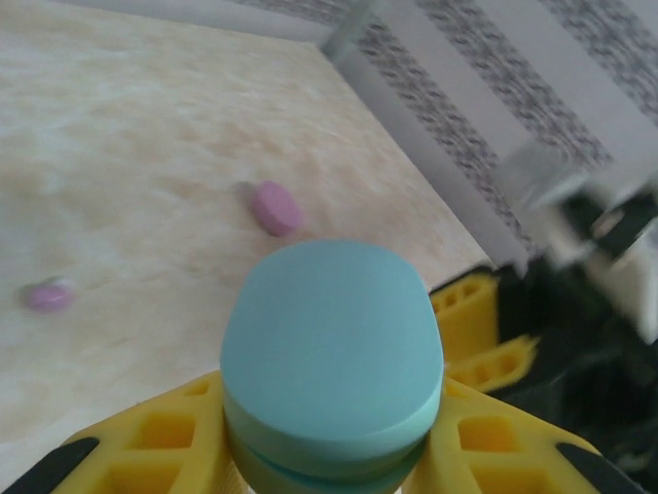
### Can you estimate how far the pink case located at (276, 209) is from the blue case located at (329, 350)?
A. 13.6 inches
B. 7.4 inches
A

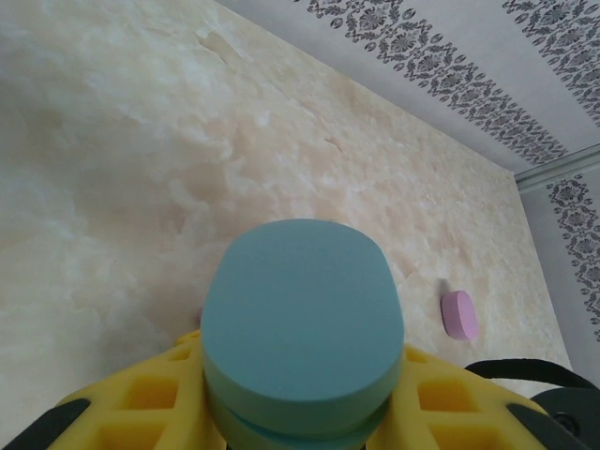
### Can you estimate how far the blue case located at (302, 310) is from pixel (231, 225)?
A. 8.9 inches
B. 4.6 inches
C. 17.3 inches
A

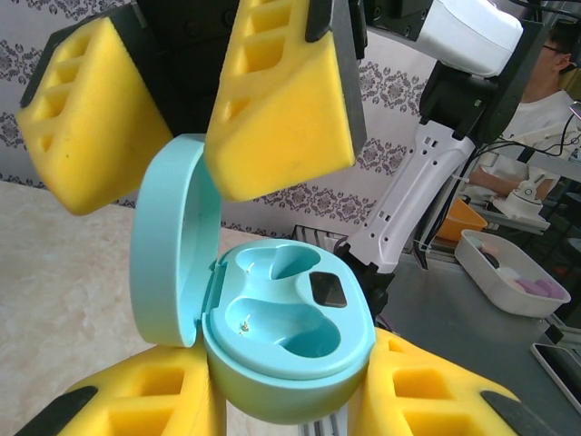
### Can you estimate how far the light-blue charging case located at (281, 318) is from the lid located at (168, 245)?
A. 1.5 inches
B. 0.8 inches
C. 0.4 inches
A

